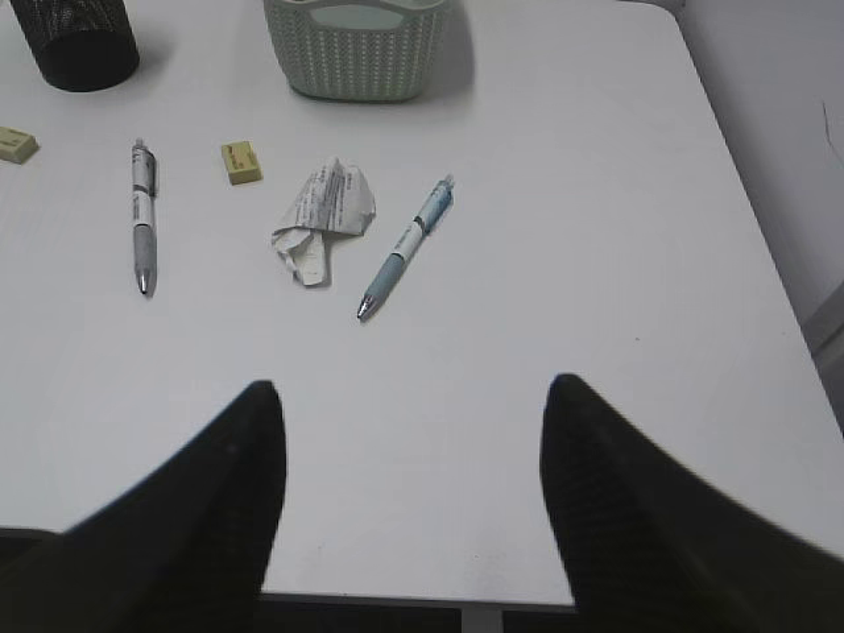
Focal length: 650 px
[request] lateral delta fingertips to the eraser at 241,161
In centimetres, please.
[reply] Estimate: 12.1 centimeters to the left.
[request] What is the distance that the fingertips are from the pen at 441,198 (centimetres)?
[reply] My estimate: 35.8 centimeters.
[request] I'd like the distance from the camera to the eraser at 241,161. In centimetres, please.
[reply] About 47.1 centimeters from the camera.
